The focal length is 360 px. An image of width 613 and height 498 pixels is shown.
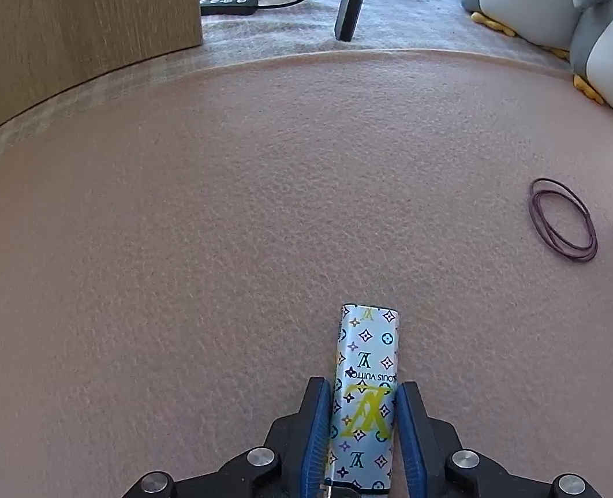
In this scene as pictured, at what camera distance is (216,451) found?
111 mm

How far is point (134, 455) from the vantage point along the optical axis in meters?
0.108

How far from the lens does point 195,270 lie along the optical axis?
0.481 feet

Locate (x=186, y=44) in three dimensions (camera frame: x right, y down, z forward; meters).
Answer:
(-0.101, -0.165, 0.241)

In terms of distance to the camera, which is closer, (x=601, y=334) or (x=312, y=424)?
(x=312, y=424)

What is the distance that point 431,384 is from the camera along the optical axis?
4.90 inches

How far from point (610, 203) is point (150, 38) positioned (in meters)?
0.364

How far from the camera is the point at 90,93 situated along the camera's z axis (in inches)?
8.69

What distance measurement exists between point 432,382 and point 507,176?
132 mm

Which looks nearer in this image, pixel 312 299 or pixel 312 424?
pixel 312 424

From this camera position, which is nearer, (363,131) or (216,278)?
(216,278)

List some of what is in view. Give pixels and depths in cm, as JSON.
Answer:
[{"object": "lighter", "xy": [365, 411], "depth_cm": 10.9}, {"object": "pink mat", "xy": [188, 249], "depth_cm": 15.2}]

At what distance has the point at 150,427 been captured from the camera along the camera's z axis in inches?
4.48

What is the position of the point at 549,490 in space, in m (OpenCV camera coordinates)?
(0.054, 0.054, 0.052)

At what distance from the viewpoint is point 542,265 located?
0.153 meters

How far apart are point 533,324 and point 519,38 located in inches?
14.39

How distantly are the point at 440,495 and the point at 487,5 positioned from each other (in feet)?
1.471

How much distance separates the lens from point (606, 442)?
106 millimetres
